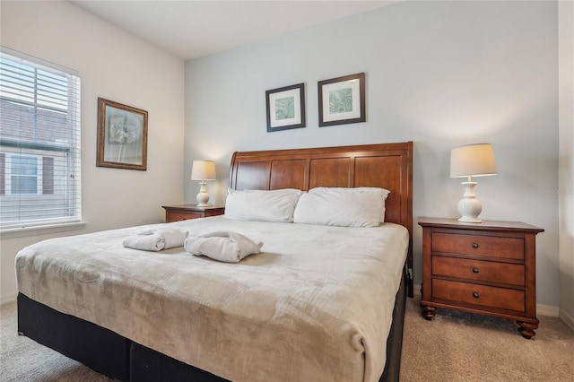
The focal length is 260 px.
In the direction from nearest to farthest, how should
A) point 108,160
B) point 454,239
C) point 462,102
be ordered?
point 454,239 → point 462,102 → point 108,160

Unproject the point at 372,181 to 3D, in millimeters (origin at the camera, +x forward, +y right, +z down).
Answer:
(2602, 853, -94)

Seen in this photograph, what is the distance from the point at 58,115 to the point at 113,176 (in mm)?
775

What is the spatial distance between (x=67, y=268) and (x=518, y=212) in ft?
10.3

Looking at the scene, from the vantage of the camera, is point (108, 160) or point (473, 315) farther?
point (108, 160)

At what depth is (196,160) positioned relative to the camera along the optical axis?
3.90 meters

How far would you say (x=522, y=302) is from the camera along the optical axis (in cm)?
181

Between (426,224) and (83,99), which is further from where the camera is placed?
(83,99)

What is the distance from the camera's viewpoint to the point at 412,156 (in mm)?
2482

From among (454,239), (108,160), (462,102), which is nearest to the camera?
(454,239)

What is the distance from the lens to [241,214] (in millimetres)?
2643

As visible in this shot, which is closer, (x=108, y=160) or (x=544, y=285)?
(x=544, y=285)

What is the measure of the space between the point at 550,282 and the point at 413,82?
2.08 metres

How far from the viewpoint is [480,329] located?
1.90 meters

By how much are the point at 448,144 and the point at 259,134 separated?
6.91ft

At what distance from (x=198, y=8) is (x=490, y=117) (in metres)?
3.02

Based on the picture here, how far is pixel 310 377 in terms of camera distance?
684mm

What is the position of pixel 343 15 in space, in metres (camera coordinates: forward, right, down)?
(2.83, 0.62, -1.90)

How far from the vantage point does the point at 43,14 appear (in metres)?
2.43

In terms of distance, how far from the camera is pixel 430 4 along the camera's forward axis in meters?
2.49

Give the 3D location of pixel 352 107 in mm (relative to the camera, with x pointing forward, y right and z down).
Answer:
(2816, 701, -905)

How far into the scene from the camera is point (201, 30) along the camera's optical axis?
3.14 metres

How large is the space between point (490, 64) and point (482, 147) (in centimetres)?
89
